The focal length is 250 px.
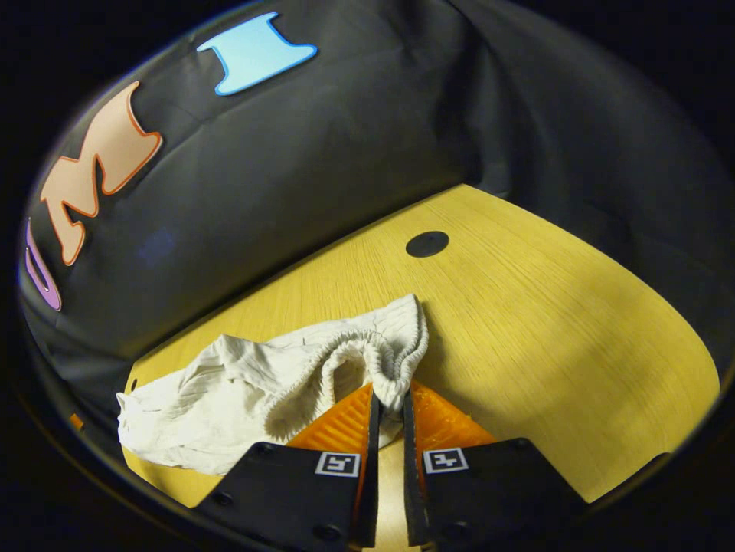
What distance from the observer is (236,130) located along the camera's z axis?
9.61 inches

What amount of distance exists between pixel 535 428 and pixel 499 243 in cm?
19.8

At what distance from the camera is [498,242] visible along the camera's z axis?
0.742 feet

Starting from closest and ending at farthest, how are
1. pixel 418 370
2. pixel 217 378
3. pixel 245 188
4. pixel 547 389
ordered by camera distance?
pixel 547 389
pixel 418 370
pixel 217 378
pixel 245 188

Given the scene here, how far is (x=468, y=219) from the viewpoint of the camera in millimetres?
281

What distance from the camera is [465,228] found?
0.269m

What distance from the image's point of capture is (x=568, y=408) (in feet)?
0.279

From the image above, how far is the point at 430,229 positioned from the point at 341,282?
0.442ft

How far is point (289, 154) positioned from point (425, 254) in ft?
0.765

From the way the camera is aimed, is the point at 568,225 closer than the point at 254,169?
No

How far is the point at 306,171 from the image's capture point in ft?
0.993

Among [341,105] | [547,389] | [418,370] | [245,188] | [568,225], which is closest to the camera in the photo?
[547,389]

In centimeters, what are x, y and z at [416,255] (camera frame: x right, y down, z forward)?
(5.5, -2.6, 27.0)

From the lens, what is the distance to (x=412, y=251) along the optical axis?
28.1cm

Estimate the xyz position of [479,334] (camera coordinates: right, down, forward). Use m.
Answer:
(0.080, 0.048, 0.160)

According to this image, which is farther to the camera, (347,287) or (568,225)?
(568,225)

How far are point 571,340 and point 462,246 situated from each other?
6.28 inches

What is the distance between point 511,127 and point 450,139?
0.441ft

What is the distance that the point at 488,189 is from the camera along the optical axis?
381mm

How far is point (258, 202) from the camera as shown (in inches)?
12.23

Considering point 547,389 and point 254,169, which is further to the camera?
point 254,169

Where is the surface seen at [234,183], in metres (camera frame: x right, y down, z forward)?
(-0.188, -0.146, 0.286)

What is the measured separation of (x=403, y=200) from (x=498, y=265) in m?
0.219
